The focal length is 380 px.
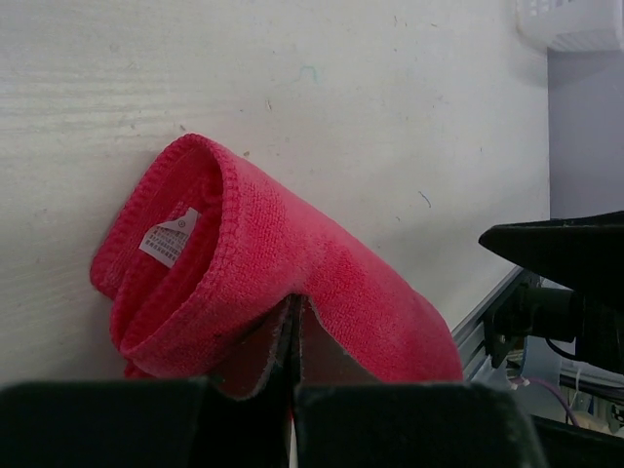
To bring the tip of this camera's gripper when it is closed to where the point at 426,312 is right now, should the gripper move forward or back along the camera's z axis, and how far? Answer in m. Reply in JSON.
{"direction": "forward", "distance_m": 0.032}

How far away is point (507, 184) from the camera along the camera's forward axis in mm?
467

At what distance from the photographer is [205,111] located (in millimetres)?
162

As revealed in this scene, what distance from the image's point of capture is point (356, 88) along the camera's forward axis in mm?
238

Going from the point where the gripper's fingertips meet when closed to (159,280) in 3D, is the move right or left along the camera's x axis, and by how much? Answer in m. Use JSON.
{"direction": "left", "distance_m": 0.049}

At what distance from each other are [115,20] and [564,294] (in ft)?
1.61

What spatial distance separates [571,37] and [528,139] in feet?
0.42

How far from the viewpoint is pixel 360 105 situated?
24.2 centimetres

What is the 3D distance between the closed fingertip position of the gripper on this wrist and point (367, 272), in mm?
31

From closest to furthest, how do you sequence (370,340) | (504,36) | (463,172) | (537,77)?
(370,340), (463,172), (504,36), (537,77)

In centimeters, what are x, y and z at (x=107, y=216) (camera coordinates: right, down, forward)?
(-7.6, -0.7, 13.6)

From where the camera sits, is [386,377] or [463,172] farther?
[463,172]

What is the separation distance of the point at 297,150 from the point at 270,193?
0.267 ft

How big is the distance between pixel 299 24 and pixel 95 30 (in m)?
0.11

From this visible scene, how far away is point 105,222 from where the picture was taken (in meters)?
0.14

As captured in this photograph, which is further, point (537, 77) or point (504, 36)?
point (537, 77)

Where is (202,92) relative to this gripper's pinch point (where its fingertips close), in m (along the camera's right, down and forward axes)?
(-0.041, -0.086, 0.013)

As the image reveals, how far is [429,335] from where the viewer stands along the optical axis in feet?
0.56

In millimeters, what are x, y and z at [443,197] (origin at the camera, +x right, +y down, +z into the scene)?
(110, -35, 335)

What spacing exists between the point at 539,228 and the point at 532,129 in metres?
0.46

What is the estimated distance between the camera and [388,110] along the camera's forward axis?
0.27 metres

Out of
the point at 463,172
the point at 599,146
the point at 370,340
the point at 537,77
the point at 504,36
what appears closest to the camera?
the point at 370,340

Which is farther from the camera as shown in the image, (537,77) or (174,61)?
(537,77)

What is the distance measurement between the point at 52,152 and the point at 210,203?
0.05 metres

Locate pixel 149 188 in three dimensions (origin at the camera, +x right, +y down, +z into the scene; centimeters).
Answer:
(-6.1, -1.8, 13.7)

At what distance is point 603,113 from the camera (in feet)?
2.01

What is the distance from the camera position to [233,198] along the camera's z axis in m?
0.12
